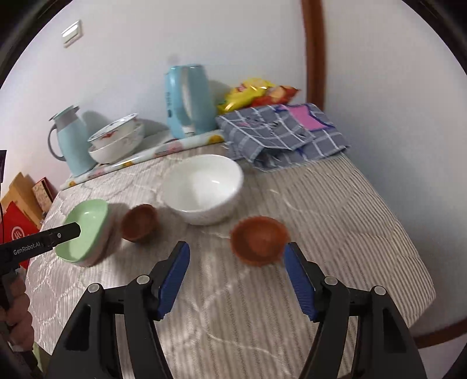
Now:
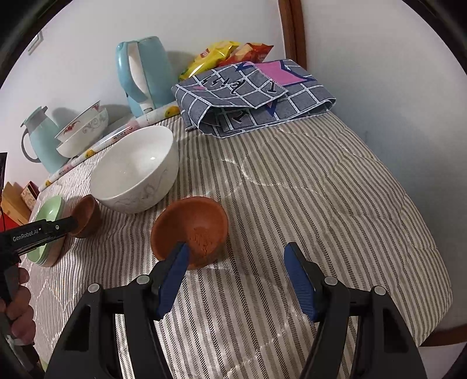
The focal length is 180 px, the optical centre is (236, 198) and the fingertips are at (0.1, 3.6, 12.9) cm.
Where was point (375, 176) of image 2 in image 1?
[375, 207]
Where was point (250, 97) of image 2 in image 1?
[285, 139]
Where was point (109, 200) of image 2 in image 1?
[191, 212]
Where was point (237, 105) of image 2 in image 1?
[278, 146]
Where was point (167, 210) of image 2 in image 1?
[236, 226]
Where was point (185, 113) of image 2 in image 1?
[233, 145]
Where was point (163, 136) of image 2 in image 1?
[228, 165]
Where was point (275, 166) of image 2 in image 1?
[307, 197]
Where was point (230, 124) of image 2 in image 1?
[270, 160]
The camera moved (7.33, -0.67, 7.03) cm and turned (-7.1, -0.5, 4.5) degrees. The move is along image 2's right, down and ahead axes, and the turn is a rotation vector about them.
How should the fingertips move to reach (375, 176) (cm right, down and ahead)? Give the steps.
Same point in image 1: (375, 207)
Lens distortion: too large to triangulate
Depth by eye ≈ 18.1 cm
Right of the camera ≈ 17.9 cm
Down from the camera ≈ -2.9 cm
From the fingertips = (right, down, depth) - fingertips = (17.9, -2.9, 18.1) - (0.1, 3.6, 12.9) = (17.8, -6.5, 5.2) cm
Would closing now pinch that exact spot? no
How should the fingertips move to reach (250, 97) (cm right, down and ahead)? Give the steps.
Same point in image 1: (285, 139)
Lens distortion: too large to triangulate
Depth by eye ≈ 27.4 cm
Right of the camera ≈ 2.3 cm
Down from the camera ≈ -17.5 cm
From the fingertips = (right, down, depth) - fingertips = (2.3, -17.5, 27.4) - (0.1, 3.6, 12.9) = (2.2, -21.1, 14.5) cm
Would closing now pinch that exact spot? no
